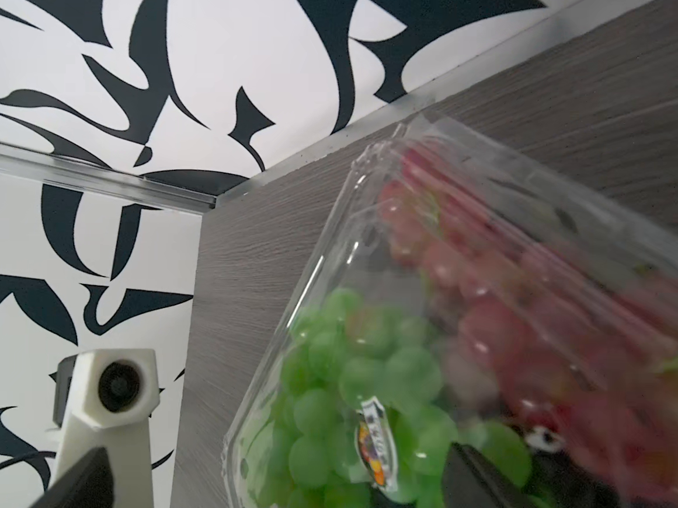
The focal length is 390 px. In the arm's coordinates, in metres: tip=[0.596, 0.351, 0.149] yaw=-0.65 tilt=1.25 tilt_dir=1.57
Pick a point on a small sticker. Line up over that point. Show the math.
Small sticker: pixel (376, 449)
Going straight down, the gripper lands at: (424, 455)
Gap right in the picture: about -0.018 m
Gap up in the picture: about 0.000 m
Picture right, in the arm's axes = (cos(yaw), sin(yaw)) = (cos(-0.65), sin(-0.65)) = (0.796, -0.605)
Picture up, in the arm's axes = (-sin(yaw), cos(yaw)) = (0.605, 0.796)
Move = gap right * picture right + gap up * picture up = -0.018 * (0.796, -0.605) + 0.000 * (0.605, 0.796) = (-0.014, 0.011) m
New position = tip + move = (0.596, 0.351) + (-0.014, 0.011) = (0.582, 0.362) m
Distance to move = sqrt((-0.014)^2 + 0.011^2) = 0.018 m
Lined up before moving (within 0.02 m)? 0.018 < 0.02, so yes
